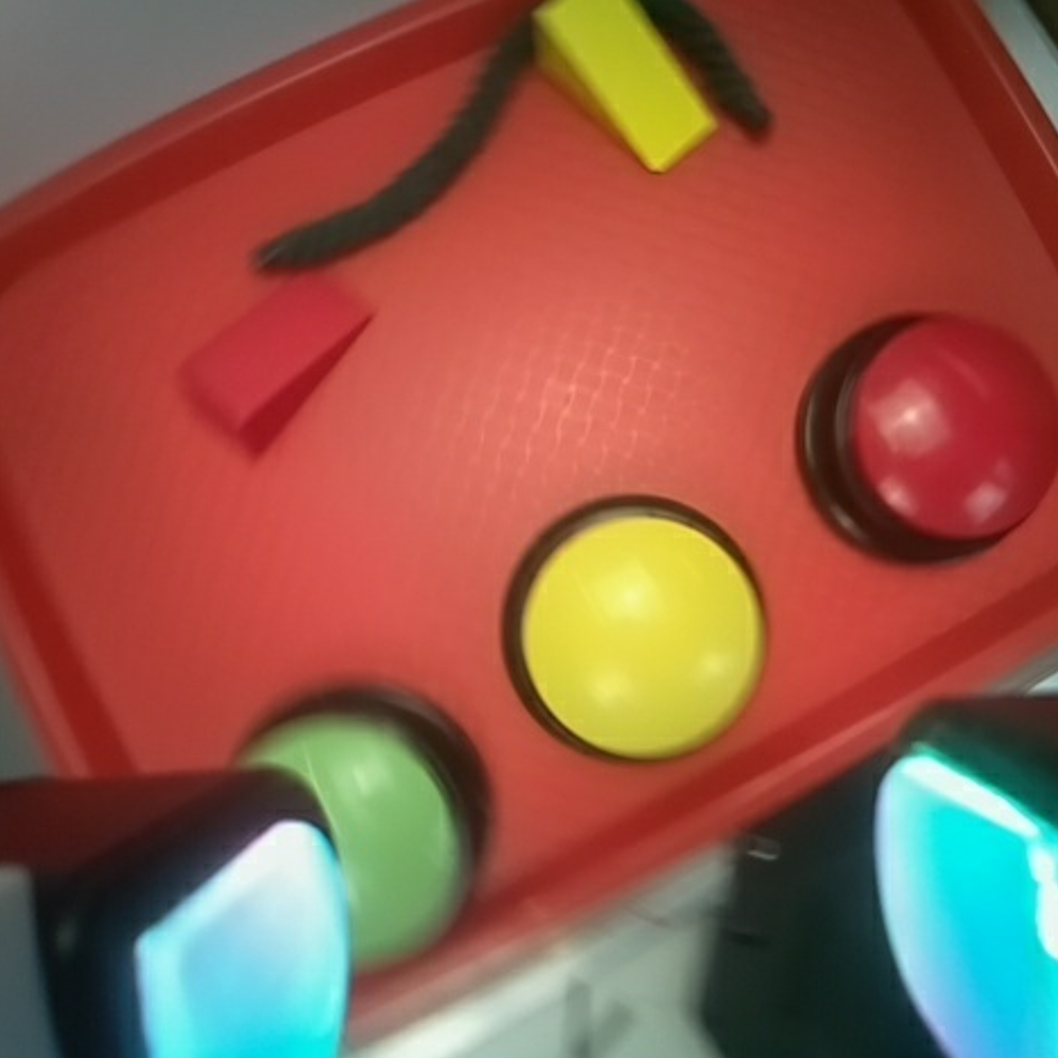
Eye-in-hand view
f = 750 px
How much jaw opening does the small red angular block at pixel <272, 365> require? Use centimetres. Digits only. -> 3.3
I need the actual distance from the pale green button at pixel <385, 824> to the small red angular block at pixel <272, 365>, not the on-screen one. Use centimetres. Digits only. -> 15.3
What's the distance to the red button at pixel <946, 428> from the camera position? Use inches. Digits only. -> 9.2
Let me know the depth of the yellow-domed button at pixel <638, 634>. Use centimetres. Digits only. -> 22.1
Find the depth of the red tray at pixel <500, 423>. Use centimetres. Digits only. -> 26.0
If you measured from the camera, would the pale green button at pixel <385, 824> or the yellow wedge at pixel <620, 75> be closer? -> pale green button
